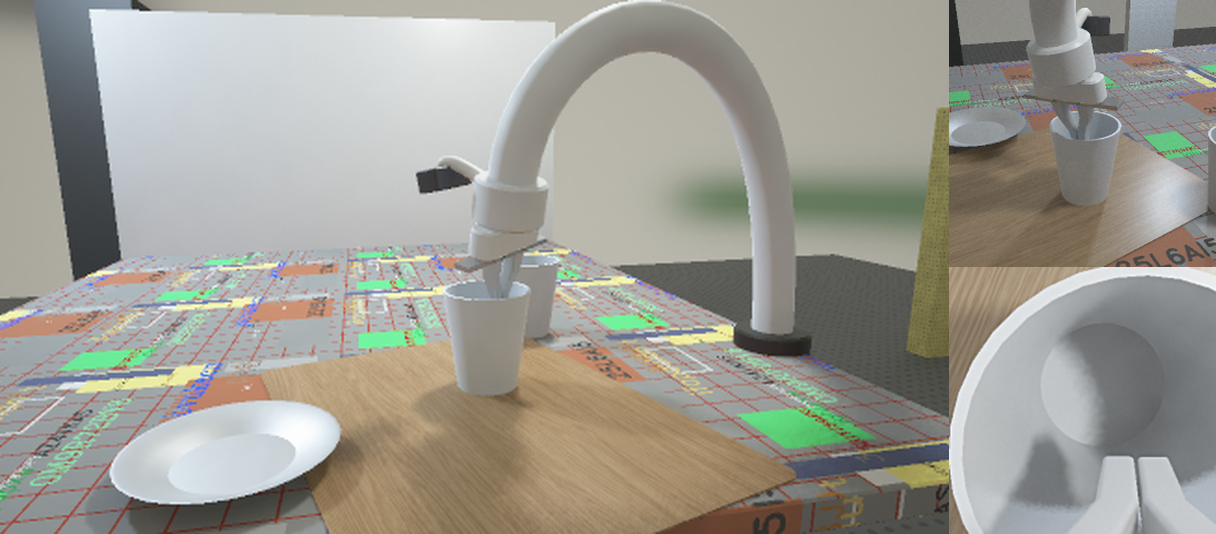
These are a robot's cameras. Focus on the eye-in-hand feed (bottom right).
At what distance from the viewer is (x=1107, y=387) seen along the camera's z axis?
0.677 feet

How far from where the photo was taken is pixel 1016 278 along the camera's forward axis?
198mm

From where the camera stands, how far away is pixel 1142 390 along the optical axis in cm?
20.8

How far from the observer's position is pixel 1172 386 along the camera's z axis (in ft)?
0.65
